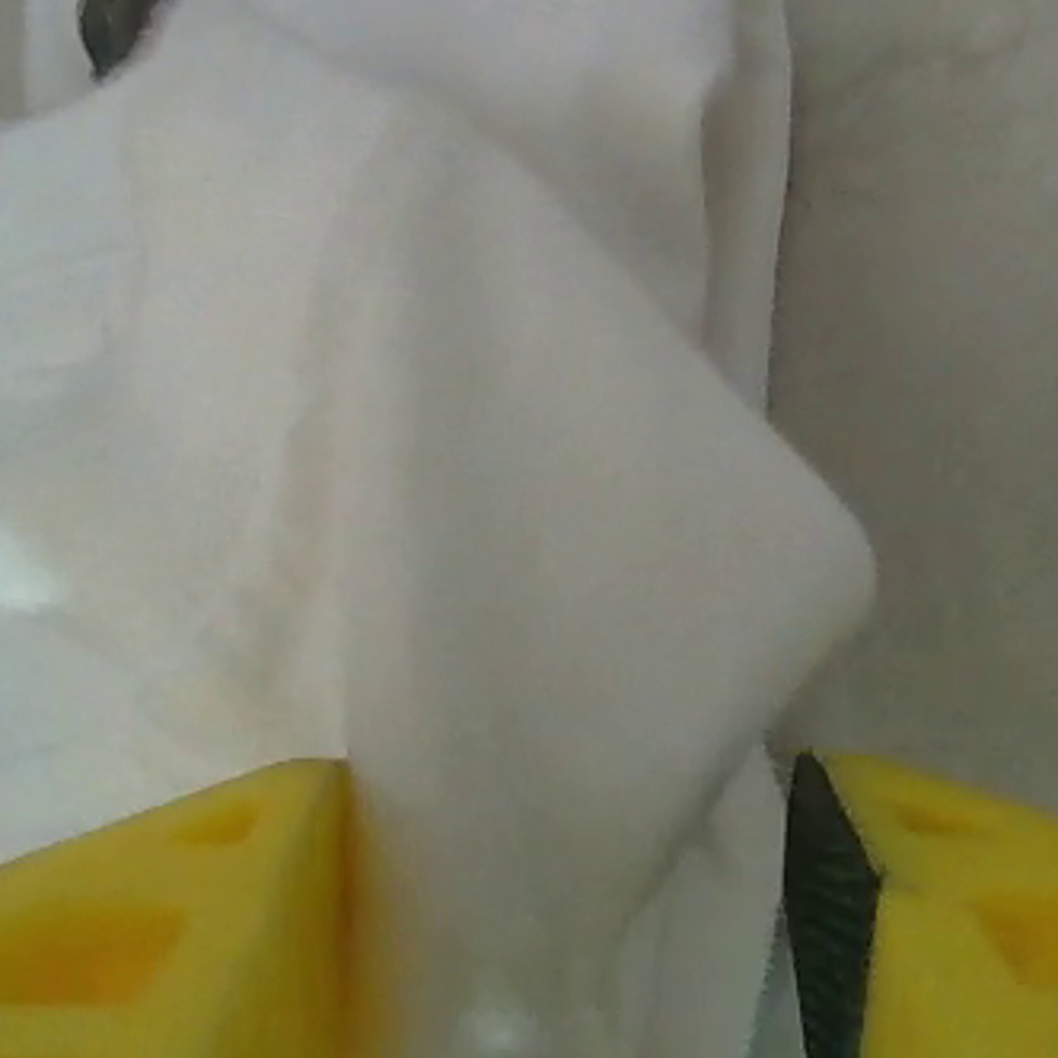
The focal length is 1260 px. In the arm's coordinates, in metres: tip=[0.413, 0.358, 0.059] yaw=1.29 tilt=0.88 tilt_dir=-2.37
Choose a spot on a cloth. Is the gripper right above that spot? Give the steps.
Cloth: at (304, 377)
Where the gripper would land: (575, 823)
Gap right in the image ≈ -0.019 m
Gap up in the image ≈ 0.033 m
Image right, in the arm's axes = (cos(yaw), sin(yaw)) = (cos(1.29), sin(1.29)) = (0.277, 0.961)
Image up, in the arm's axes = (-sin(yaw), cos(yaw)) = (-0.961, 0.277)
Move = gap right × image right + gap up × image up = -0.019 × (0.277, 0.961) + 0.033 × (-0.961, 0.277) = (-0.037, -0.009) m
Target = tip + move = (0.413, 0.358) + (-0.037, -0.009) = (0.376, 0.349) m
Length of the move = √((-0.037)² + (-0.009)²) = 0.038 m
Lined up (within 0.02 m)? 0.038 ≥ 0.02, so no
